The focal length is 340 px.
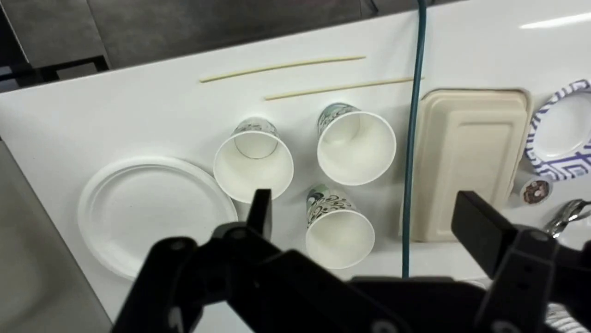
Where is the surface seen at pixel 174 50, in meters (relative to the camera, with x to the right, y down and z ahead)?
(-0.458, -0.433, 1.256)

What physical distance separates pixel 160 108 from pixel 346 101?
25.0 cm

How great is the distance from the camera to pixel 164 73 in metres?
0.434

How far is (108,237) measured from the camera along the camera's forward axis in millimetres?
515

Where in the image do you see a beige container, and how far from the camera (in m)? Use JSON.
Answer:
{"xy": [466, 167], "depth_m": 0.440}

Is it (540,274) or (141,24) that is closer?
(540,274)

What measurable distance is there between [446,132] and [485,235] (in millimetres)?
313

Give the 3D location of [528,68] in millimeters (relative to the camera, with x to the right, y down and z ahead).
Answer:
(316, -137, 466)

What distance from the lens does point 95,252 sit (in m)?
0.508

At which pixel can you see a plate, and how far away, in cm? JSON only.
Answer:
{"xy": [157, 213], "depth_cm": 50.8}

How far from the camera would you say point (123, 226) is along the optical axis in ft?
1.678

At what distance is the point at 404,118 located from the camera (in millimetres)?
482

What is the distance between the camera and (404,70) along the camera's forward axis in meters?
0.455

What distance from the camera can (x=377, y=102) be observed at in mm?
470

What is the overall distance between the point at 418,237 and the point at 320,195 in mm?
155

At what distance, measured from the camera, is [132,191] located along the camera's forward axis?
1.609ft

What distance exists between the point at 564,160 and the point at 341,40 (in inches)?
15.27

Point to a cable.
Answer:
(410, 162)

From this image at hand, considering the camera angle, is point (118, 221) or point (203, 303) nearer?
point (203, 303)
